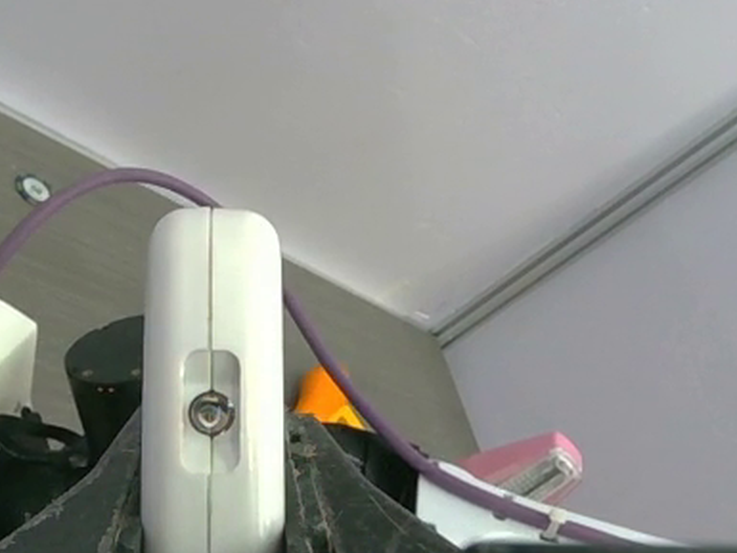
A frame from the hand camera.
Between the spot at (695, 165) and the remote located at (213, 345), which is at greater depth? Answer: spot at (695, 165)
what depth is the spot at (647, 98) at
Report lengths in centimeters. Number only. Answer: 104.5
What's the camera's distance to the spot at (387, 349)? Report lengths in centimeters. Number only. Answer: 109.1
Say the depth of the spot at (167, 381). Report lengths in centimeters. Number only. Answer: 9.6
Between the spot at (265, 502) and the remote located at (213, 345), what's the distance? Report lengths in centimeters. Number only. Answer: 1.9
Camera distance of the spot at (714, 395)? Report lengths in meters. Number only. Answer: 0.990
